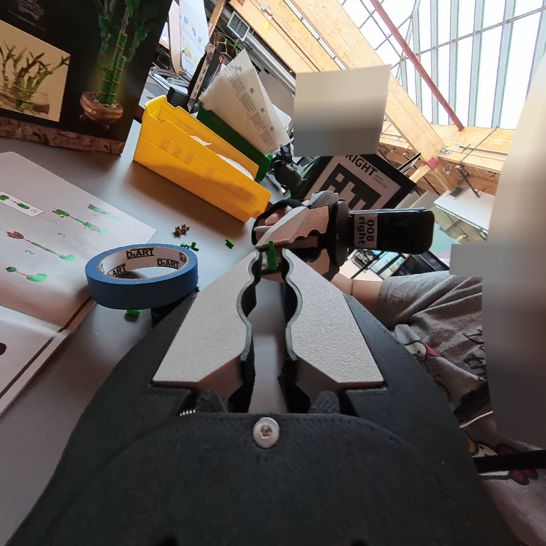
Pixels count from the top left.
The camera sees the open instruction booklet near (44, 236) at a depth of 226 millimeters.
From where the picture was taken, the grey table near (165, 195) is about 431 millimeters away.
The yellow bin near (192, 168) and the grey table near (165, 195) sit about 87 millimeters from each other.
Of the pair the point at (336, 368) and the yellow bin near (192, 168), the one farther out is the yellow bin near (192, 168).
Of the point at (199, 176) and the point at (58, 157), the camera is farther from the point at (199, 176).
Between the point at (28, 383) and the point at (186, 182), the lens is nearest to the point at (28, 383).
